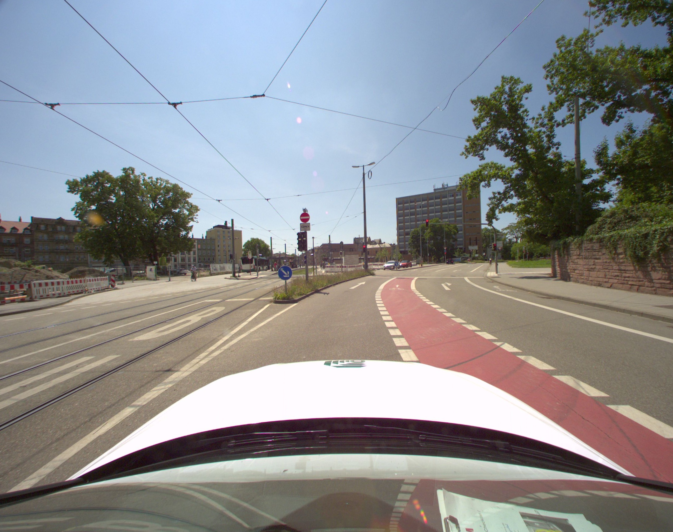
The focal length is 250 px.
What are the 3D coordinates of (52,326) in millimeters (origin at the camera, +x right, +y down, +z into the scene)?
(-7934, 1669, 6916)

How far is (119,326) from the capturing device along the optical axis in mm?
6539

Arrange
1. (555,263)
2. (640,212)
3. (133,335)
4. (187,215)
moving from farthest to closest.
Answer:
(187,215) → (555,263) → (640,212) → (133,335)

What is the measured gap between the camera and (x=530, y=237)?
22982 mm

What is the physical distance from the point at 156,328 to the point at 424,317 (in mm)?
6918

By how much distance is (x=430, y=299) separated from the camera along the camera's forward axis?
10122 millimetres

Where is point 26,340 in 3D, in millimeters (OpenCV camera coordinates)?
(-6929, 1650, 5545)

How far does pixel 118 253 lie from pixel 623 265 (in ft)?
206

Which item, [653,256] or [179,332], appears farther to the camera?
[653,256]

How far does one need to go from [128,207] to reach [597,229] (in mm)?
60009

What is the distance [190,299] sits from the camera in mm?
11892

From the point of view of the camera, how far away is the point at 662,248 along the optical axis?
8.90m

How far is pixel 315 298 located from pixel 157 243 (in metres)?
51.2

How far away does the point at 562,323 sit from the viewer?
6.19 meters

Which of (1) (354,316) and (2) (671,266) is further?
(2) (671,266)

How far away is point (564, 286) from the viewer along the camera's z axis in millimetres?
12737

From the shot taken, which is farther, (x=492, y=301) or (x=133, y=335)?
(x=492, y=301)

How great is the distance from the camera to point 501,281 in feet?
55.7

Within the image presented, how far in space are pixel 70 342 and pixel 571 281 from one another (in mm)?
21052

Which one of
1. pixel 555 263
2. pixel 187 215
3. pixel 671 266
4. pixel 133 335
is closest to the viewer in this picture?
pixel 133 335

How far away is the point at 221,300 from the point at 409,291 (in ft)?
29.8

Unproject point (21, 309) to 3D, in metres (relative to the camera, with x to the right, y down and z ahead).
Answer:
(-13.56, 1.90, 10.67)

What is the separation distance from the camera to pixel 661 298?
28.0ft
